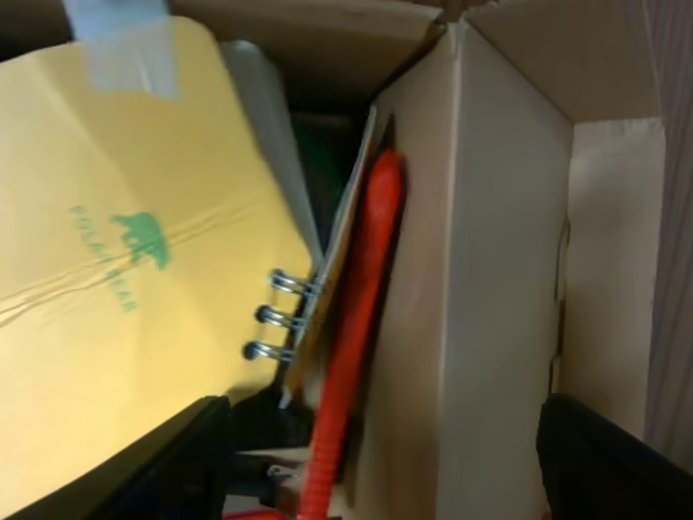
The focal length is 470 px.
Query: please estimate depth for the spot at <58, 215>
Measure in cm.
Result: approximately 9.4 cm
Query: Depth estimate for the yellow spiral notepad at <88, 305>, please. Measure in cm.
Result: approximately 9.6 cm
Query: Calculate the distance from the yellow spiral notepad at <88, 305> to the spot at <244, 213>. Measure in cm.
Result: approximately 3.6 cm
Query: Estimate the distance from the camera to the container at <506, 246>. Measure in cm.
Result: approximately 14.6 cm
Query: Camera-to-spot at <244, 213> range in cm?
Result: approximately 10.7 cm
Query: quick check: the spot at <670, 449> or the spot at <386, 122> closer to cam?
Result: the spot at <386, 122>
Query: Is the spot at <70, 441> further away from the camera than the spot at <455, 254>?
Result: no
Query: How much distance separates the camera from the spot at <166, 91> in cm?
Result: approximately 9.8 cm
